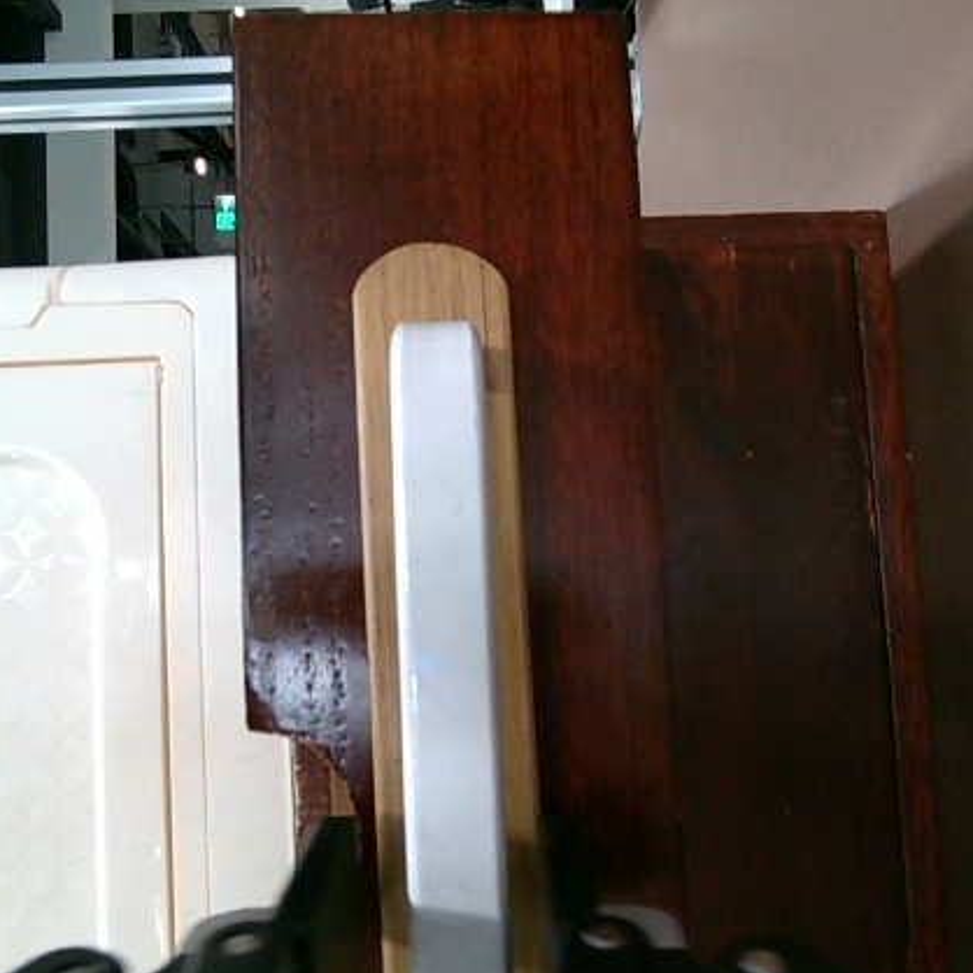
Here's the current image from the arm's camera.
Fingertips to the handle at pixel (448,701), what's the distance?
0.038 meters

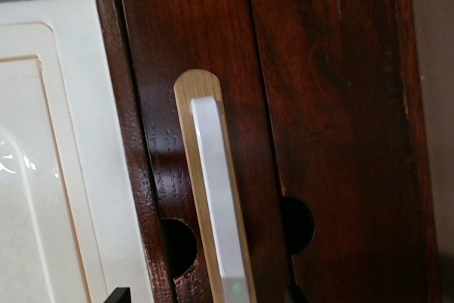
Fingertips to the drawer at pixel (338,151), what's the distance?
0.117 meters

